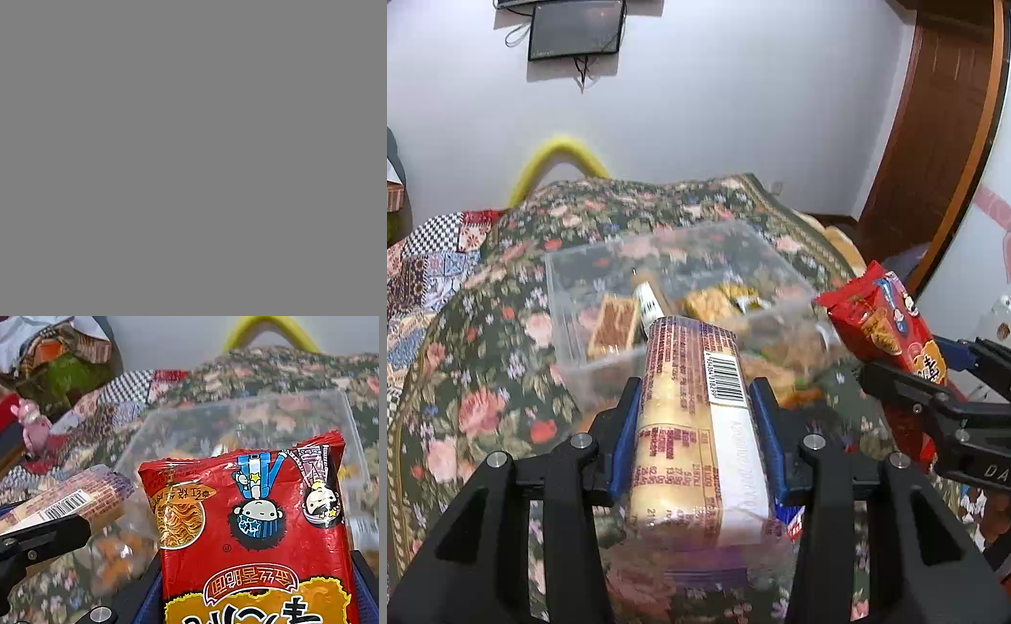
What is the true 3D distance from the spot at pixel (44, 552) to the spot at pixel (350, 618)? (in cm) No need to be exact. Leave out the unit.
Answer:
13
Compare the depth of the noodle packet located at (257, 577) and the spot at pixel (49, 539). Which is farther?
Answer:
spot at pixel (49, 539)
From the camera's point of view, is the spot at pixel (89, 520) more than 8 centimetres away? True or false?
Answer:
true
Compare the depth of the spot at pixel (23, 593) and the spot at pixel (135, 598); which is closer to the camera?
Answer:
spot at pixel (135, 598)
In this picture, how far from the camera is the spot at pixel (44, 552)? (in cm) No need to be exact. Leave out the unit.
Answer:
13
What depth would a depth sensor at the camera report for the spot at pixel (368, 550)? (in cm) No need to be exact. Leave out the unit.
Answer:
19
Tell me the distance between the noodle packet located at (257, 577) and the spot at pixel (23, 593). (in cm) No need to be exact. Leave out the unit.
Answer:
39
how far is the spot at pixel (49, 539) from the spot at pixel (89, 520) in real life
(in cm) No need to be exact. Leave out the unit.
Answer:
3
